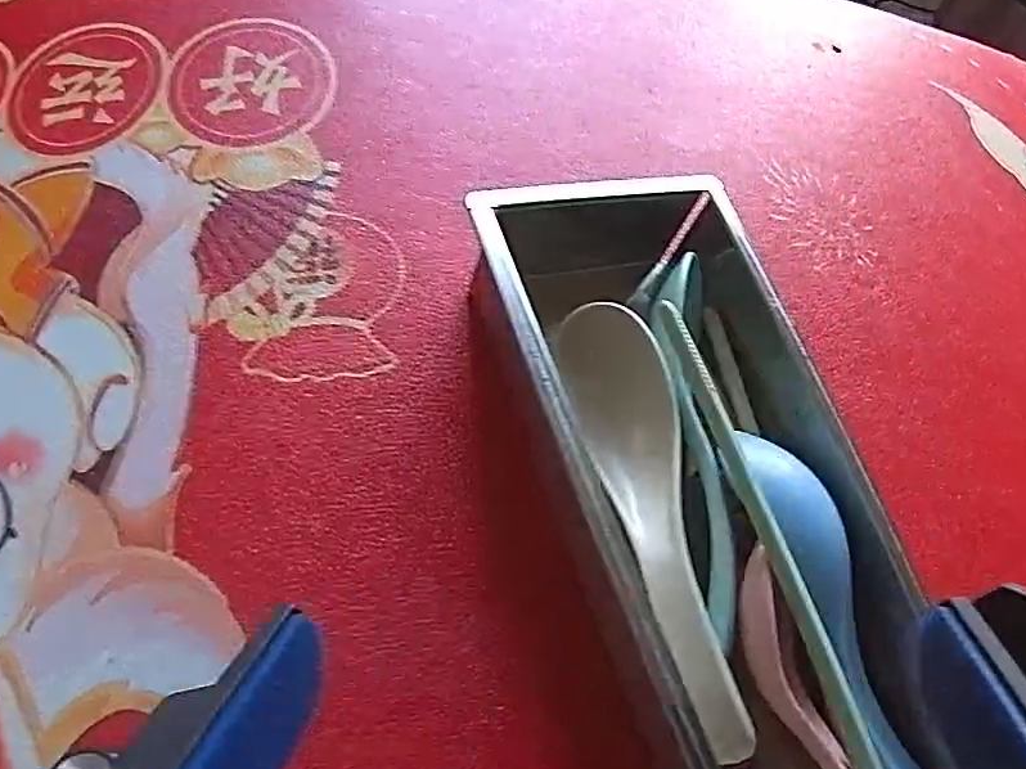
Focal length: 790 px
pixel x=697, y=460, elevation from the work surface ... 2.2 centimeters
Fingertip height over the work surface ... 10.1 centimeters
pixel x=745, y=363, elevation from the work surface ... 1.8 centimeters
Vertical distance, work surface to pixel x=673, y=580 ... 2.3 centimeters
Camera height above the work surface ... 22.4 centimeters
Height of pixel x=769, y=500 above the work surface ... 3.6 centimeters
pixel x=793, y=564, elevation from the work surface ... 3.7 centimeters
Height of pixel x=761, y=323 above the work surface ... 3.3 centimeters
